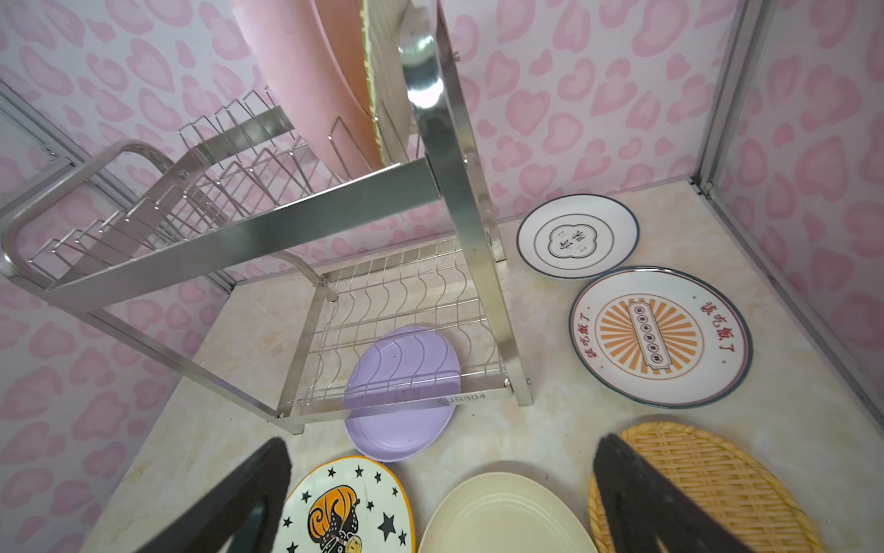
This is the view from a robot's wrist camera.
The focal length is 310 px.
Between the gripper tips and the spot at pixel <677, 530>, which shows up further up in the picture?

the gripper tips

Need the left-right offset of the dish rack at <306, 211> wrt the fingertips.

8.5 centimetres left

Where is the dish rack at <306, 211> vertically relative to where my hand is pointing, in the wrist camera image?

3.2 centimetres up

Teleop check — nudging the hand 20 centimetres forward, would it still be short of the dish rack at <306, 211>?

no

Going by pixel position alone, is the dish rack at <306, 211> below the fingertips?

no

